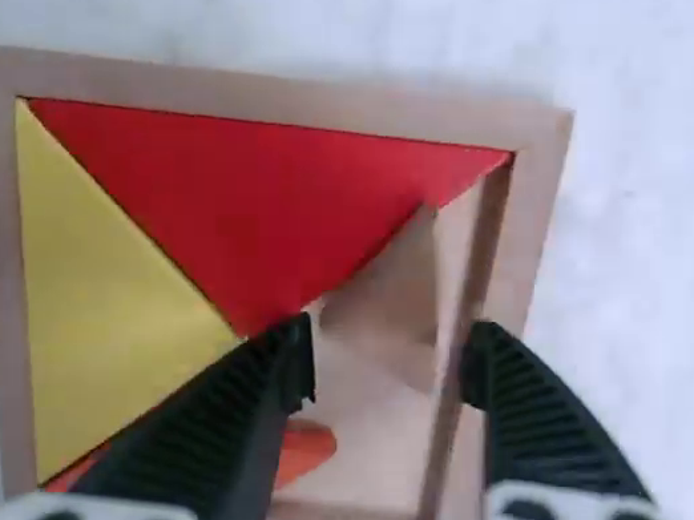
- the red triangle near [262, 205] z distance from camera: 12.0 cm
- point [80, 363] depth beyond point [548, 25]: 2.5 cm
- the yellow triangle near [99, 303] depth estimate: 13.1 cm
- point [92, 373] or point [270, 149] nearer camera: point [270, 149]
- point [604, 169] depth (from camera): 12.3 cm
